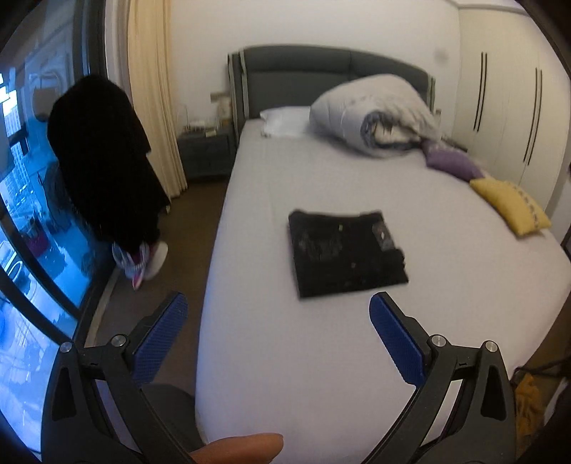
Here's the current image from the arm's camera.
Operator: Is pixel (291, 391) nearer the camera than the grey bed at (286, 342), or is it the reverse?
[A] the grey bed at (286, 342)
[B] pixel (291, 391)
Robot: B
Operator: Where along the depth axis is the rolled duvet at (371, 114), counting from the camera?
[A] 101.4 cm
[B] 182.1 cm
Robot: A
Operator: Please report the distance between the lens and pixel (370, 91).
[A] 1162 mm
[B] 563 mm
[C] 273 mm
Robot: A
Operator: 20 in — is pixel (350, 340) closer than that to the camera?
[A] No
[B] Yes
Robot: B
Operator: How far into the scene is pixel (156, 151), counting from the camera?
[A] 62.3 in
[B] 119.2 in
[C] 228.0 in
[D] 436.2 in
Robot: A
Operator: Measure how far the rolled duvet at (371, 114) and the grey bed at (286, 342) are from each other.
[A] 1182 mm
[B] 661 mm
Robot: A
